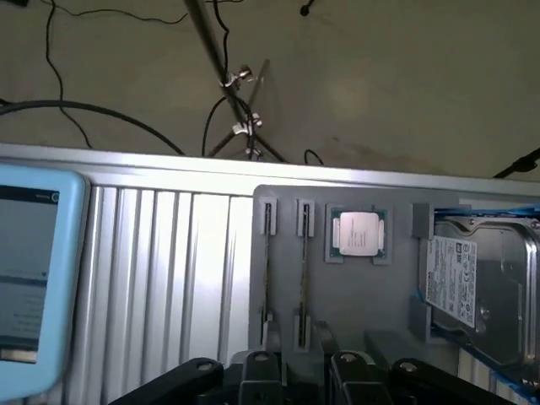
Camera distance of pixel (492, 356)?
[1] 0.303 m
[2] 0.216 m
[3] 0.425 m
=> [2]
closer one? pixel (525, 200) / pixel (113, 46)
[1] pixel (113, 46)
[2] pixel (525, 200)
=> [2]
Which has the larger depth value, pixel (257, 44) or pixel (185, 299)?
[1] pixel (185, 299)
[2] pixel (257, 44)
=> [2]
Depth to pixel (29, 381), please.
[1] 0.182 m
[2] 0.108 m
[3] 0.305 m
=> [3]
